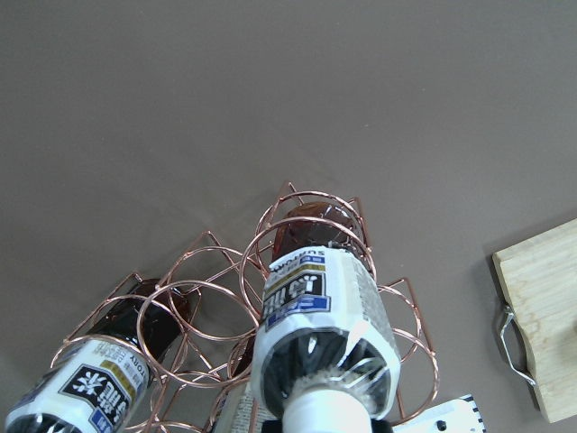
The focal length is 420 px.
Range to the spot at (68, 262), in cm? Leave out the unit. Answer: 39.1
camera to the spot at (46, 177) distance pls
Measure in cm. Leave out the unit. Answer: 35.9
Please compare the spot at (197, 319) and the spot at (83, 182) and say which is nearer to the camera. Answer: spot at (83, 182)
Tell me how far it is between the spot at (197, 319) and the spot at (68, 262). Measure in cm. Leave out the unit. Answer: 13.3
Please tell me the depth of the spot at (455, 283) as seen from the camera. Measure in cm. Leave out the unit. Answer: 41.5
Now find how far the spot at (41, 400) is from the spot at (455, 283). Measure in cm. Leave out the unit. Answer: 35.7
